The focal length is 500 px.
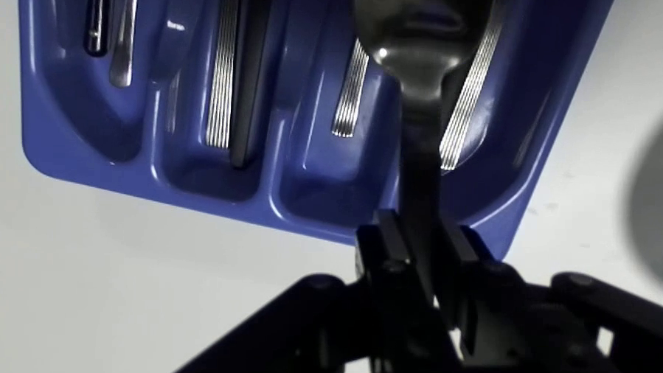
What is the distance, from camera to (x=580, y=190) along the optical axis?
1.064 ft

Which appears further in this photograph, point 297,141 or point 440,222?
point 297,141

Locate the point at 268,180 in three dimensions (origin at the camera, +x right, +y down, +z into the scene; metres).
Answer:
(-0.035, -0.004, 0.282)

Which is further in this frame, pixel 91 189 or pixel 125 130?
pixel 91 189

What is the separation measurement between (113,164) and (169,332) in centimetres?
16.1

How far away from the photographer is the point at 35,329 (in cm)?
39.0

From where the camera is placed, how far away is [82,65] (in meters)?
0.296

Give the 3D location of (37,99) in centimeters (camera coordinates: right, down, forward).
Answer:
(-16.0, -4.8, 27.1)

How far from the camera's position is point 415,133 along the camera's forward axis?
159mm

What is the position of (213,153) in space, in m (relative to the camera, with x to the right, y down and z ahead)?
(-0.075, -0.021, 0.319)

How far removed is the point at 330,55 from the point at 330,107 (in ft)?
0.103

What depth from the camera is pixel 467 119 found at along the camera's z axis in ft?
0.997

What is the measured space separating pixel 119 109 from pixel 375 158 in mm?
164

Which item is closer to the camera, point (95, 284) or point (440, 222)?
point (440, 222)

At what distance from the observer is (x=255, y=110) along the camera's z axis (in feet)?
1.014

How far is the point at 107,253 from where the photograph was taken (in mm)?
360

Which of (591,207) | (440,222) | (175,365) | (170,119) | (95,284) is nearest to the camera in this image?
(440,222)

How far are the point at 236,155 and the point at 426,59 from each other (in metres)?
0.178

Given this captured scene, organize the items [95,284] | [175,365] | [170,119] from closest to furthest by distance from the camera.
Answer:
1. [170,119]
2. [95,284]
3. [175,365]

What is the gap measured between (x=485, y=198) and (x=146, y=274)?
0.243 m

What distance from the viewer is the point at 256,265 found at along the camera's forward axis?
35.7cm

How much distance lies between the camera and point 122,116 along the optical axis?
314 millimetres

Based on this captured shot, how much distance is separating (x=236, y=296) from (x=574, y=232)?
237 millimetres
